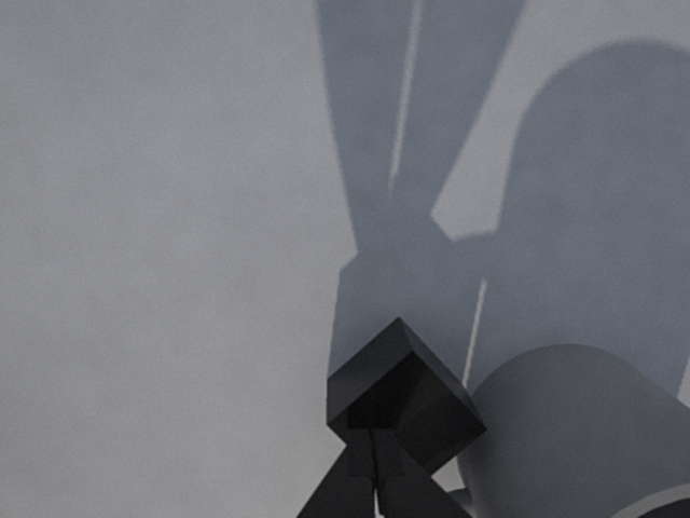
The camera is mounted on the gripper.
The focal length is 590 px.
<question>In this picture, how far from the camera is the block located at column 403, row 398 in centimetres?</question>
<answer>15.6</answer>
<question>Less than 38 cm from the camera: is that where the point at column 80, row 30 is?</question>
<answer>yep</answer>
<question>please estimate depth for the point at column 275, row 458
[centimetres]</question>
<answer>19.1</answer>
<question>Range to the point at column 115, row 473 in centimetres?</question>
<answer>19.0</answer>
